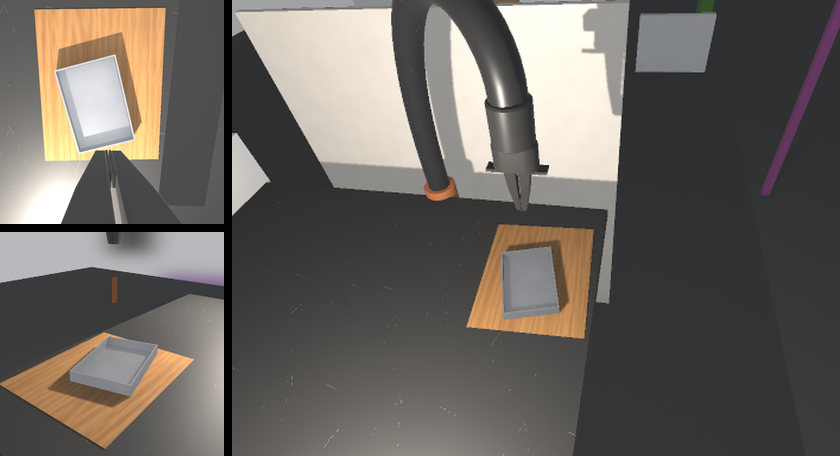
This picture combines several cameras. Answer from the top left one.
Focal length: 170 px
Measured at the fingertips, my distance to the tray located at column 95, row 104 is 22.9 centimeters.
